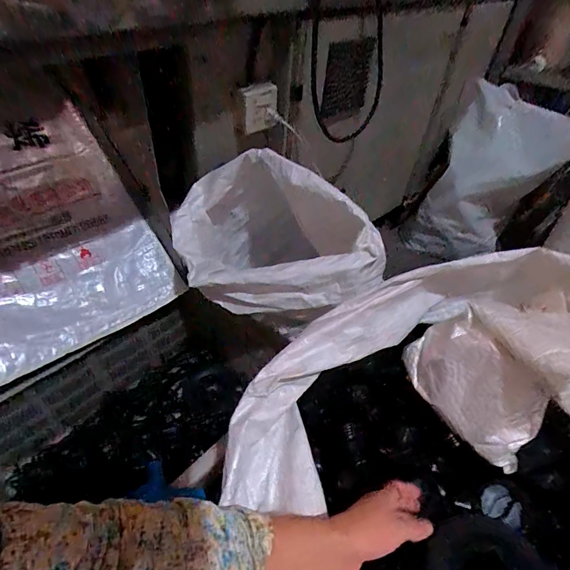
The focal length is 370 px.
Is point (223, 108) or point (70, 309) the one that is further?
point (70, 309)

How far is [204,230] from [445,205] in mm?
904

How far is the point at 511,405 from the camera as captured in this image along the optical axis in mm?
429

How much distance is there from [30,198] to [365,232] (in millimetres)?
721

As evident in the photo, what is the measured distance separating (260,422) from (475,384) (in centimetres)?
26.2

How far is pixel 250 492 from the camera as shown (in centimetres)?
43.8

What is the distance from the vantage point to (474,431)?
0.45m

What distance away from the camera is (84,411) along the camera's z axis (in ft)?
2.83

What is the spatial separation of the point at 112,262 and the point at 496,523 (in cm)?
84.9

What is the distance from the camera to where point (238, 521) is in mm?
349

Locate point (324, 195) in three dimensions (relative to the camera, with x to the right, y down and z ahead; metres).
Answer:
(0.069, -0.157, 0.657)

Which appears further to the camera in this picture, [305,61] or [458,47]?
[458,47]

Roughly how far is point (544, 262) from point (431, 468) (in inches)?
12.29

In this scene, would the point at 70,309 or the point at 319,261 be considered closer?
the point at 319,261

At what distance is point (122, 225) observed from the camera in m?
0.89

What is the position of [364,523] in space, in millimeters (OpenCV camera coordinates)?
(79, 238, 373)

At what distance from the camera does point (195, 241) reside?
2.404 ft

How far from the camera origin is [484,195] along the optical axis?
1231mm

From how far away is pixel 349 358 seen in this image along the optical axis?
1.678ft

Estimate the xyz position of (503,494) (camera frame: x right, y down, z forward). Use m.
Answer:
(0.281, 0.270, 0.483)

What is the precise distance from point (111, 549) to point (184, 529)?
6.0 cm

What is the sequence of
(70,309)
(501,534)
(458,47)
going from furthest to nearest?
(458,47), (70,309), (501,534)

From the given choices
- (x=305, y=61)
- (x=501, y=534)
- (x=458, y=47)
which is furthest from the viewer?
(x=458, y=47)
